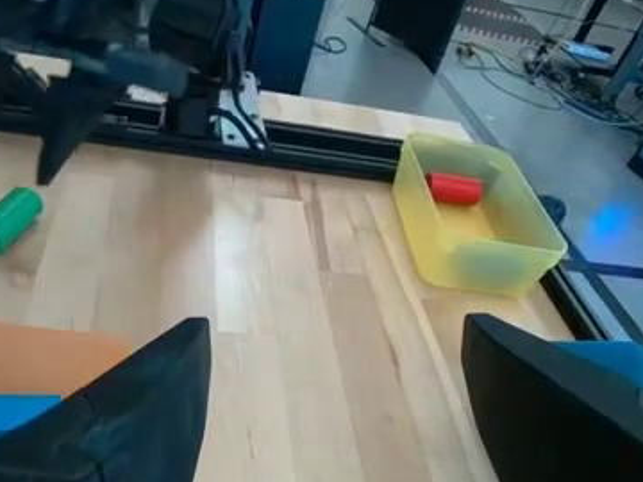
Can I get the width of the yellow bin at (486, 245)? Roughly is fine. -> That'd be about 16 cm.
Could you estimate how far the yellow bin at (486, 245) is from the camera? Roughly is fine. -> Somewhere near 51 cm.
